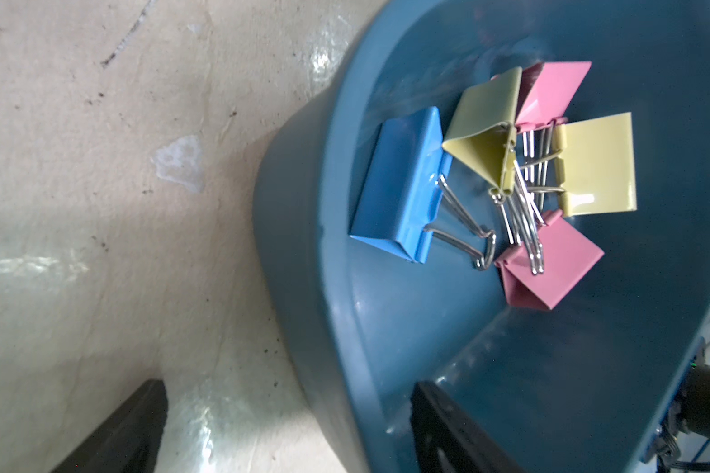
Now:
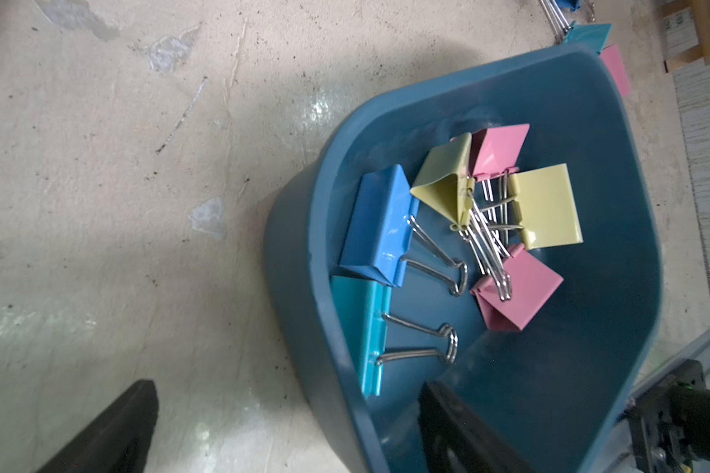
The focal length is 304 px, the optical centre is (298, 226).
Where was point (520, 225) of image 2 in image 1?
[561, 187]
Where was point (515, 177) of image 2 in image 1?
[562, 129]
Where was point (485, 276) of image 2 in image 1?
[514, 246]
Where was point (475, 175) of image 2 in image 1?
[518, 124]
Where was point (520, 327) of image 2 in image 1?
[550, 305]
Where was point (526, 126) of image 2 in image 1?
[587, 64]
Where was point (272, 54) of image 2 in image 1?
out of view
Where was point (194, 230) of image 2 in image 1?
[159, 178]
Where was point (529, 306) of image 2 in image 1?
[562, 283]
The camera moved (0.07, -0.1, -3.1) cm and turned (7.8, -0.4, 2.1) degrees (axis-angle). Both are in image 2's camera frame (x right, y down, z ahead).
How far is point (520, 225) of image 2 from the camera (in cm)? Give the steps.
Same point in image 1: (561, 187)
Lens distortion: small
Corrected for the turn = (561, 187) rotated by (-7.8, 0.4, -2.1) degrees = (561, 219)
Disparity in x = 561 − 520 = 41 px
Pixels from centre = 561 − 298 = 263 px
Depth = (focal length × move right − pixels from centre × move ahead) ÷ disparity = (304 × 0.07 − 263 × (-3.1)) ÷ 41 = (21.28 − (-815.3)) ÷ 41 = 836.58 ÷ 41 = 20.4 cm
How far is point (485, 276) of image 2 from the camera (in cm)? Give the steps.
Same point in image 1: (514, 246)
Lens distortion: small
Corrected for the turn = (514, 246) rotated by (-7.8, 0.4, -2.1) degrees = (522, 280)
Disparity in x = 522 − 485 = 37 px
Pixels from centre = 522 − 298 = 224 px
Depth = (focal length × move right − pixels from centre × move ahead) ÷ disparity = (304 × 0.07 − 224 × (-3.1)) ÷ 37 = (21.28 − (-694.4)) ÷ 37 = 715.68 ÷ 37 = 19.3 cm
